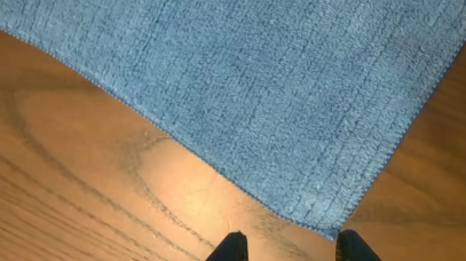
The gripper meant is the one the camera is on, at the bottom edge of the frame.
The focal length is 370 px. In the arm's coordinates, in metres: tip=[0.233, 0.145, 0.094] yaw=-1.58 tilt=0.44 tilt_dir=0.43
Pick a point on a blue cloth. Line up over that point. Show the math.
Blue cloth: pixel (271, 31)
Spot straight below the gripper: (326, 181)
Gap right in the image ≈ -0.030 m
Gap up in the image ≈ 0.080 m
Image right, in the arm's axes = (cos(yaw), sin(yaw)) = (cos(-1.58), sin(-1.58)) = (-0.009, -1.000)
Image up, in the arm's axes = (-sin(yaw), cos(yaw)) = (1.000, -0.009)
Move = gap right × image right + gap up × image up = -0.030 × (-0.009, -1.000) + 0.080 × (1.000, -0.009) = (0.080, 0.029) m
Goal = tip + move = (0.233, 0.145) + (0.080, 0.029) = (0.313, 0.174) m
Distance to move = √(0.080² + 0.029²) = 0.085 m
Lined up before the move (within 0.02 m)? 0.085 ≥ 0.02, so no
